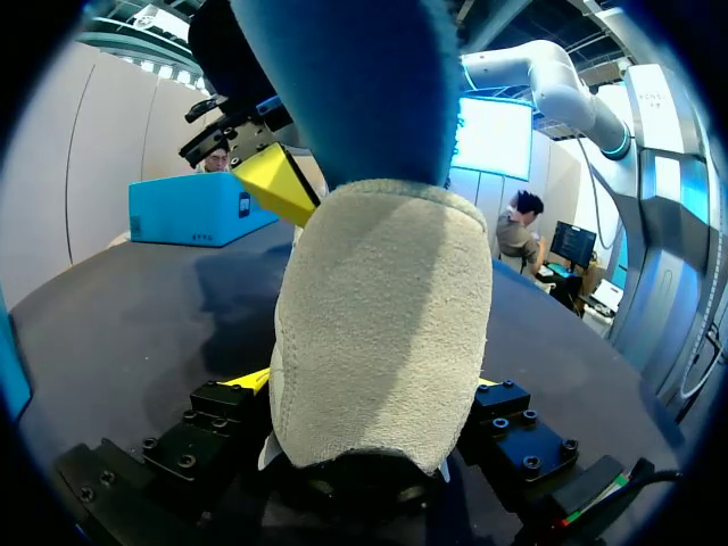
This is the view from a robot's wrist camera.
In this image, the depth of the surface at (471, 157) is roughly 152.3 cm.
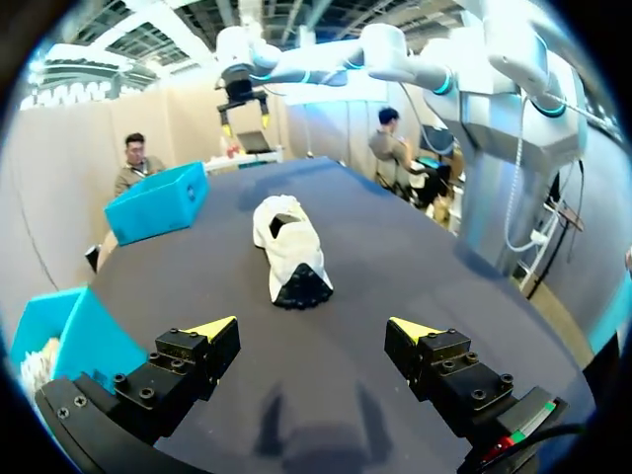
In this image, the depth of the surface at (192, 293) is roughly 31.3 cm.
